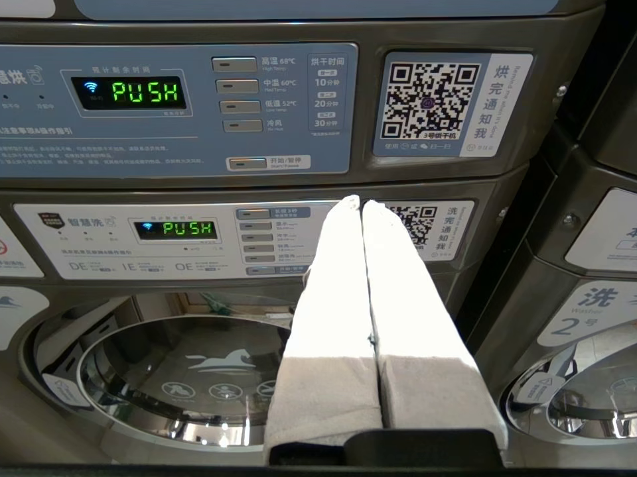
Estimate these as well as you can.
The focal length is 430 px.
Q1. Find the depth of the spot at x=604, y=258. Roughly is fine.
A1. 18 inches

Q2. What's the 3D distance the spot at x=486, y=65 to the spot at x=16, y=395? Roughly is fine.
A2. 32 inches

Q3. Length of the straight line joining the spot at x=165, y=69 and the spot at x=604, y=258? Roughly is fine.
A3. 18 inches

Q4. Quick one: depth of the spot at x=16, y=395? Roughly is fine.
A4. 28 inches

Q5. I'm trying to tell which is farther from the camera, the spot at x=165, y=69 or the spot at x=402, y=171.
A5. the spot at x=402, y=171

